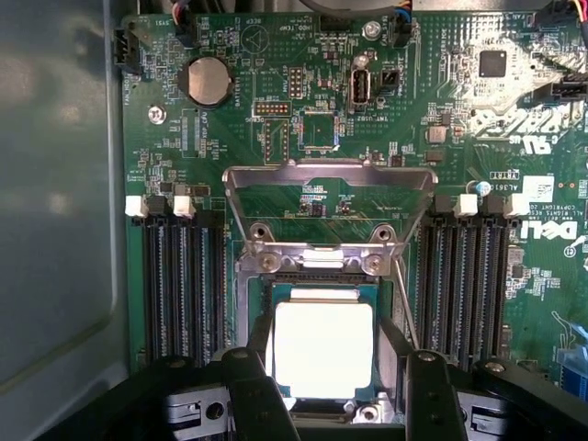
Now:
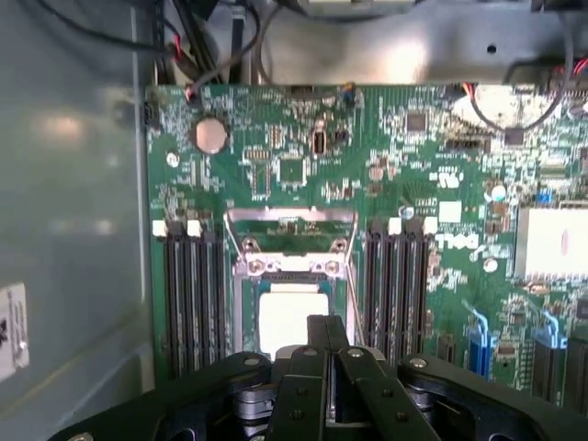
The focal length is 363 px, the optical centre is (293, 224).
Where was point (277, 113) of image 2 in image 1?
[299, 51]
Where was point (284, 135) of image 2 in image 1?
[309, 82]
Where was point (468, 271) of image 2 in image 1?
[561, 271]
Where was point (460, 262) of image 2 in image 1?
[551, 258]
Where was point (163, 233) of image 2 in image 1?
[141, 213]
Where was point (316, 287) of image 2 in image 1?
[355, 293]
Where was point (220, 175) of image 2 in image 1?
[222, 136]
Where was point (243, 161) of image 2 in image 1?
[253, 117]
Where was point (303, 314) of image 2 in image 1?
[333, 329]
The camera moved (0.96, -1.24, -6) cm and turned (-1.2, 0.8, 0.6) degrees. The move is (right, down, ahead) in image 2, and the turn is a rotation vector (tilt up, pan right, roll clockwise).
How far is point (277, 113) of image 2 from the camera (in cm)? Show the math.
Same point in image 1: (299, 51)
Lens distortion: small
Without the rotation = (299, 51) rotated by (1.2, -0.8, -0.6) degrees = (292, 42)
Parallax in y = 42 - 113 = -71 px
Pixels from centre = 42 - 224 = -182 px
Depth = (focal length * move down - pixels from centre * move ahead) / parallax = (363 * (-1.24) - (-182) * (-6)) / (-71) = (-450.12 - 1092) / (-71) = -1542.12 / (-71) = 21.7 cm
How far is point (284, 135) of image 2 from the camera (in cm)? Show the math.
Same point in image 1: (309, 82)
Lens distortion: small
Without the rotation = (309, 82) rotated by (1.2, -0.8, -0.6) degrees = (302, 73)
Parallax in y = 73 - 135 = -62 px
Pixels from centre = 73 - 224 = -151 px
Depth = (focal length * move down - pixels from centre * move ahead) / parallax = (363 * (-1.24) - (-151) * (-6)) / (-62) = (-450.12 - 906) / (-62) = -1356.12 / (-62) = 21.9 cm
